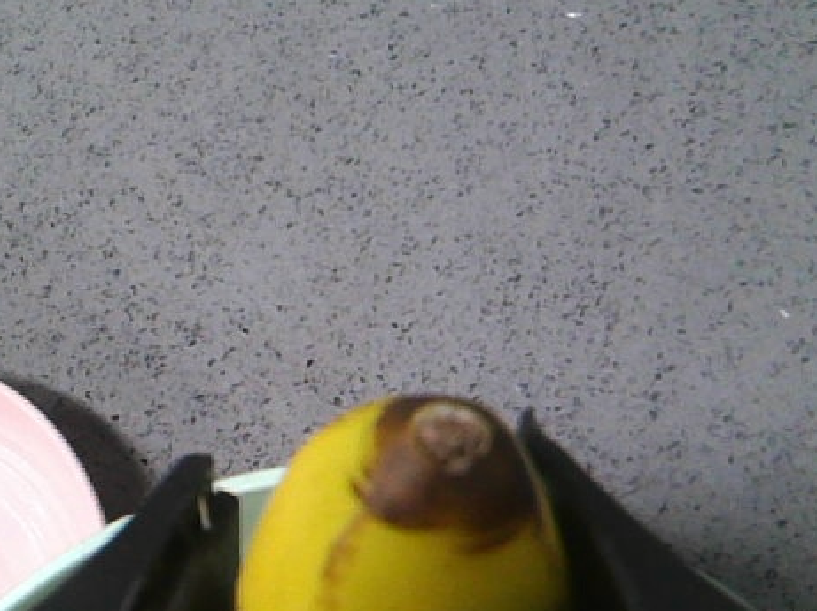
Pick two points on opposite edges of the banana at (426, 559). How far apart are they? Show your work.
Actual span ≈ 3.1 cm
Endpoints: (245, 559), (564, 559)
Span in the image = 564 − 245 = 319 px
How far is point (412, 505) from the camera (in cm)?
7.9
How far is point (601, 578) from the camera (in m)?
0.08
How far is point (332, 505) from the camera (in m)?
0.08
